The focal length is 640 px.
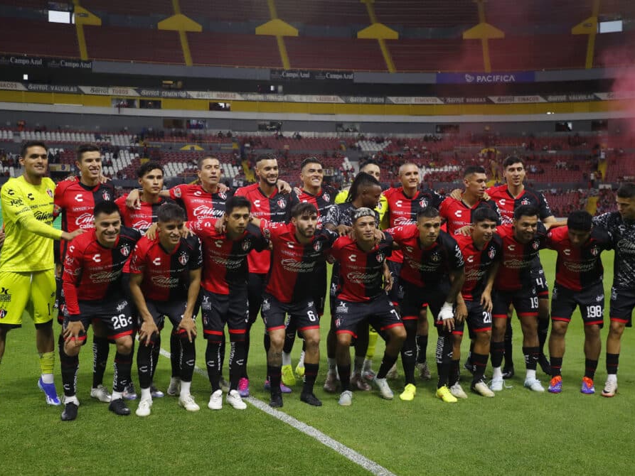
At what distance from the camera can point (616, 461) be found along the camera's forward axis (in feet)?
15.6

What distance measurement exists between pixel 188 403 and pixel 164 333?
13.7 feet

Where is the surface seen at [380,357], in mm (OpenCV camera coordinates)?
(845, 1599, 8464)

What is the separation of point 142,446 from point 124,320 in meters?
1.45

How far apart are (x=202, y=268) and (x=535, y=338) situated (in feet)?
12.4

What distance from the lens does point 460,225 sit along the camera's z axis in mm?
7511

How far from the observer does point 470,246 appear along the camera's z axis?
6848 millimetres

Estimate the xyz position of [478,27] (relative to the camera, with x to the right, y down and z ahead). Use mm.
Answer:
(12678, -16557, 49608)

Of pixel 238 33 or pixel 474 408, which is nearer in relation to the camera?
pixel 474 408

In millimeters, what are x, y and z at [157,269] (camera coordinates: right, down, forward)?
(-1545, 306, 6189)

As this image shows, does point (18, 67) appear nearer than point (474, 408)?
No

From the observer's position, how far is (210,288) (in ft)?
21.3

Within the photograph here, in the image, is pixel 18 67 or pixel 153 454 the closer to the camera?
pixel 153 454

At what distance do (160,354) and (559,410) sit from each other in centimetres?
520

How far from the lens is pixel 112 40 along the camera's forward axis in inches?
1849

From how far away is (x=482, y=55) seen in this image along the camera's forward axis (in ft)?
161

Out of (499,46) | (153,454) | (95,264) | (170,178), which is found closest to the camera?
(153,454)

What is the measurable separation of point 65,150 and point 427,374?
41.0 m

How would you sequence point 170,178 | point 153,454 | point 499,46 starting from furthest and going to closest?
1. point 499,46
2. point 170,178
3. point 153,454

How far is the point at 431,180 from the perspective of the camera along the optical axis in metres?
44.6

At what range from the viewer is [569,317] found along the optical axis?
22.9 ft

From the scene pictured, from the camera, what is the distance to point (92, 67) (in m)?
45.1

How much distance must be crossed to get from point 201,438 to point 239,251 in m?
1.96
